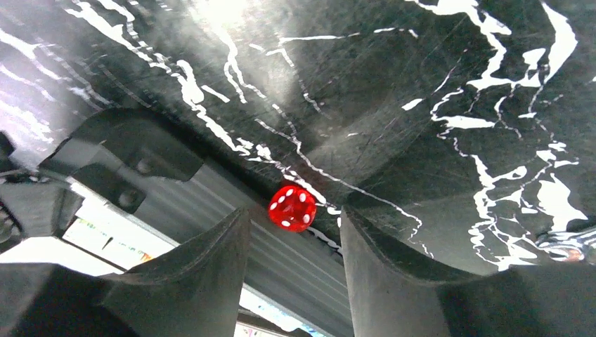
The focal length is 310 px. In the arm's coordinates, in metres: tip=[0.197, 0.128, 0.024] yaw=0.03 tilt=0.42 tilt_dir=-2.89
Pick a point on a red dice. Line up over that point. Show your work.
Red dice: pixel (292, 207)
Spot straight below the gripper: (297, 205)
Gap right in the picture: about -0.002 m
Gap up in the picture: about -0.002 m
Picture right, in the arm's axes = (cos(yaw), sin(yaw)) = (cos(0.03), sin(0.03)) = (1.000, 0.030)
Picture up, in the arm's axes = (-sin(yaw), cos(yaw)) = (-0.030, 1.000)
Move = gap right * picture right + gap up * picture up = -0.002 * (1.000, 0.030) + (-0.002) * (-0.030, 1.000) = (-0.002, -0.002) m
Target = tip + move = (0.197, 0.128) + (-0.002, -0.002) = (0.195, 0.126) m
Distance to move = sqrt((-0.002)^2 + (-0.002)^2) = 0.003 m
Already lined up (within 0.02 m)? 0.003 < 0.02, so yes
